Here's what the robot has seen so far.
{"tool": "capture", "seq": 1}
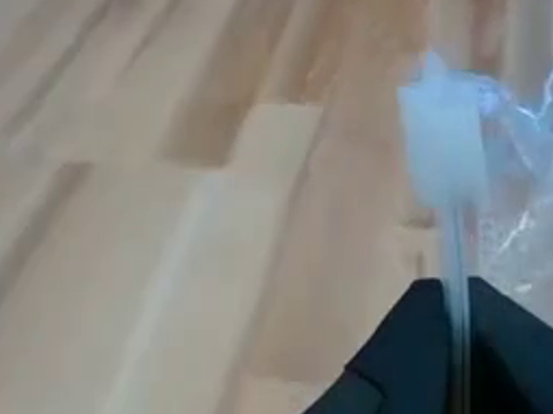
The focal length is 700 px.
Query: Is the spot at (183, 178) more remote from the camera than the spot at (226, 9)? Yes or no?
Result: No.
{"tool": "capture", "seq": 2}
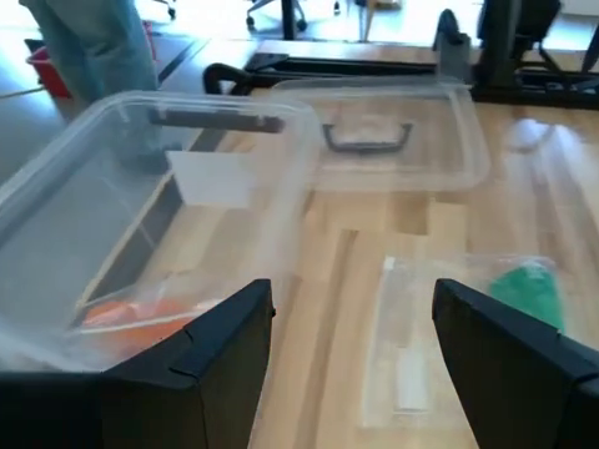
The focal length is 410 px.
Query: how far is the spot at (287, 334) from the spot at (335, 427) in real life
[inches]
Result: About 3.3 in.
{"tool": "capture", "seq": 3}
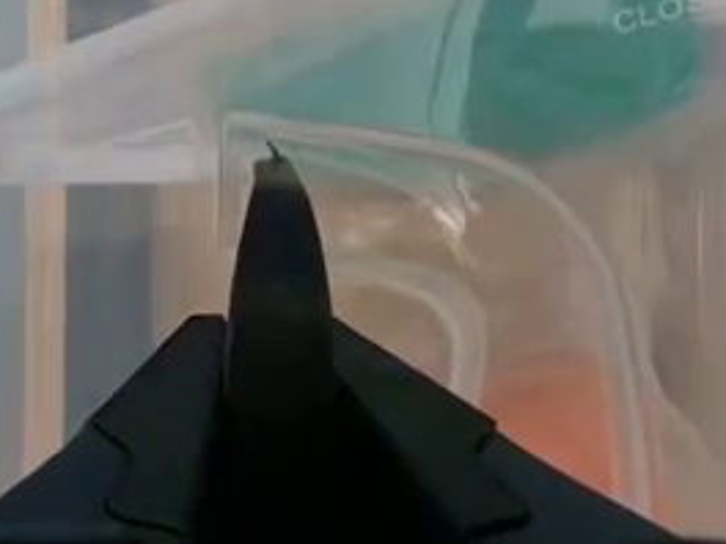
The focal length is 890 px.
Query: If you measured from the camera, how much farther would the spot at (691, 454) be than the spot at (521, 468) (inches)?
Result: About 6.2 in.
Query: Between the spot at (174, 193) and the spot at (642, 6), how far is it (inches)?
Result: About 4.7 in.
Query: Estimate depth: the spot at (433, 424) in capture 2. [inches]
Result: About 11.4 in.
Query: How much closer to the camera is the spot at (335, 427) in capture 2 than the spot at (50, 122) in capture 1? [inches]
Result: 4.6 in.
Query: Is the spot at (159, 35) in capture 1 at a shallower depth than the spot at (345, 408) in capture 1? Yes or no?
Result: No.
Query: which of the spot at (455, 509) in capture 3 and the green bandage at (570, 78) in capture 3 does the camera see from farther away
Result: The green bandage at (570, 78) in capture 3.
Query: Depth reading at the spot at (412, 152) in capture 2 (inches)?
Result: About 20.2 in.
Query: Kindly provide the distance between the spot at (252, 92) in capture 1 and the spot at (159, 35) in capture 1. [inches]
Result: About 3.5 in.
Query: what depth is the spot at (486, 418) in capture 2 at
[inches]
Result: About 3.0 in.
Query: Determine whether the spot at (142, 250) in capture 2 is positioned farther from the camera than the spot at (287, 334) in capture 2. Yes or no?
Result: Yes.
